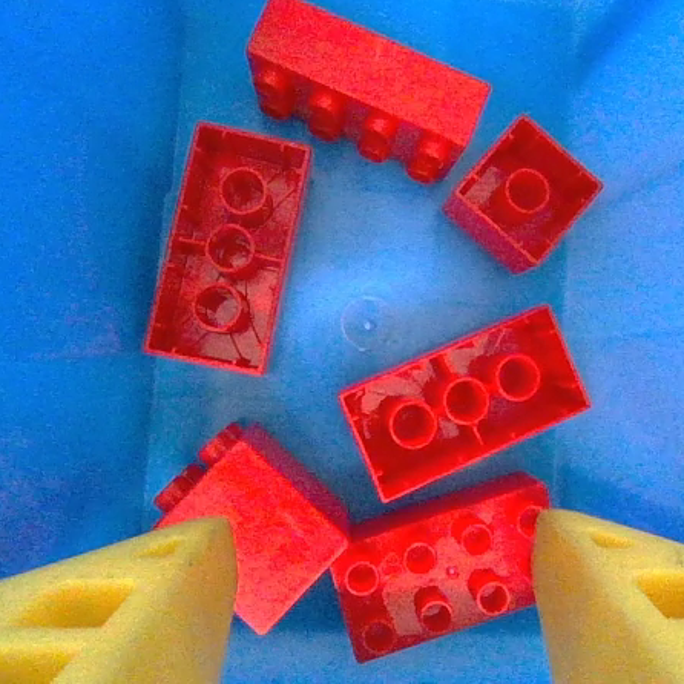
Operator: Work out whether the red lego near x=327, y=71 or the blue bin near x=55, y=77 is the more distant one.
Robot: The red lego.
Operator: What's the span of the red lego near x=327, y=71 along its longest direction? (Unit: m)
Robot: 0.063 m.
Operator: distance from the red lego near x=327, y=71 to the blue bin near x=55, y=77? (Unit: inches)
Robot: 2.8 in.
